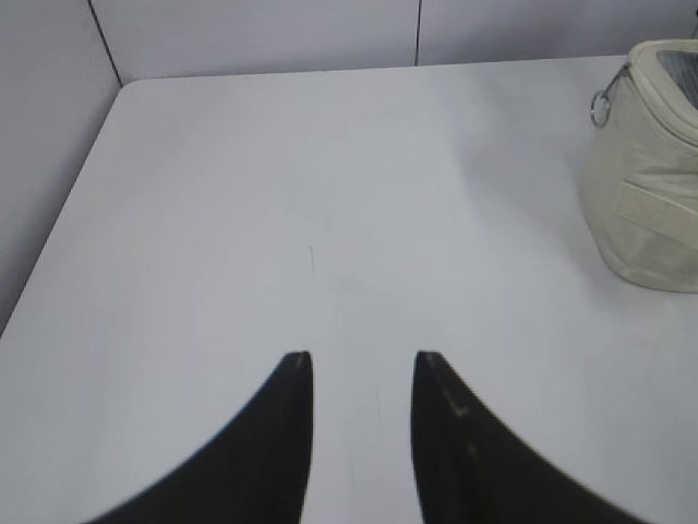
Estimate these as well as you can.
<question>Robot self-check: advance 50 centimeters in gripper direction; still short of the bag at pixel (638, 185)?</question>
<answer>No</answer>
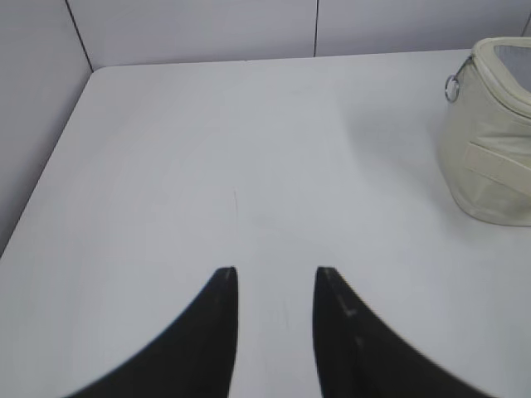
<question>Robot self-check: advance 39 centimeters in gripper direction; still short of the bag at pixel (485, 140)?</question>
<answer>No</answer>
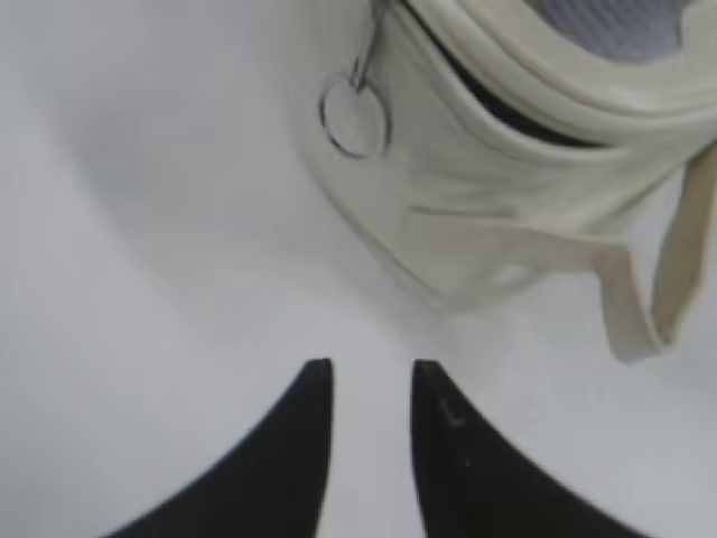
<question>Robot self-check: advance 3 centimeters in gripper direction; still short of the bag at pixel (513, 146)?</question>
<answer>Yes</answer>
